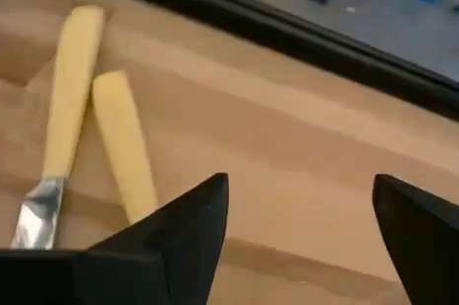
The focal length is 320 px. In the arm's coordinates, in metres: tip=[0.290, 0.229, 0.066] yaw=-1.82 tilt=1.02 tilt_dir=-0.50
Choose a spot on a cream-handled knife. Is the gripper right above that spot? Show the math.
Cream-handled knife: pixel (80, 36)
Spot straight below the gripper: (236, 239)
Gap right in the picture ≈ -0.102 m
Gap up in the picture ≈ 0.103 m
Picture right, in the arm's axes = (cos(yaw), sin(yaw)) = (cos(-1.82), sin(-1.82)) = (-0.247, -0.969)
Picture up, in the arm's axes = (-sin(yaw), cos(yaw)) = (0.969, -0.247)
Move = gap right × picture right + gap up × picture up = -0.102 × (-0.247, -0.969) + 0.103 × (0.969, -0.247) = (0.125, 0.073) m
Goal = tip + move = (0.290, 0.229) + (0.125, 0.073) = (0.415, 0.302) m
Distance to move = √(0.125² + 0.073²) = 0.145 m
Lined up (within 0.02 m)? 0.145 ≥ 0.02, so no
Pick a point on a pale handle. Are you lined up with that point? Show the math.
Pale handle: pixel (113, 99)
Spot straight below the gripper: (236, 239)
Gap right in the picture ≈ -0.073 m
Gap up in the picture ≈ 0.064 m
Picture right, in the arm's axes = (cos(yaw), sin(yaw)) = (cos(-1.82), sin(-1.82)) = (-0.247, -0.969)
Picture up, in the arm's axes = (-sin(yaw), cos(yaw)) = (0.969, -0.247)
Move = gap right × picture right + gap up × picture up = -0.073 × (-0.247, -0.969) + 0.064 × (0.969, -0.247) = (0.080, 0.055) m
Goal = tip + move = (0.290, 0.229) + (0.080, 0.055) = (0.370, 0.284) m
Distance to move = √(0.080² + 0.055²) = 0.097 m
Lined up (within 0.02 m)? 0.097 ≥ 0.02, so no
